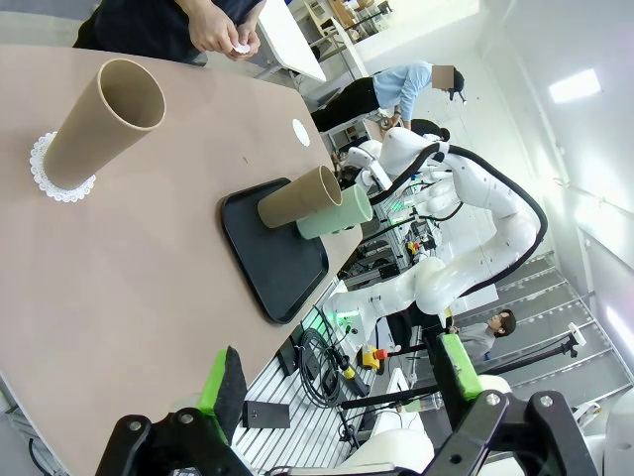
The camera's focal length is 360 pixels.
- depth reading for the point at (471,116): 4.40 metres.
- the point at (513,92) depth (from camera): 4.04 metres.
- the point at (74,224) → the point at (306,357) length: 0.72 metres.
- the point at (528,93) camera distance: 3.66 metres.
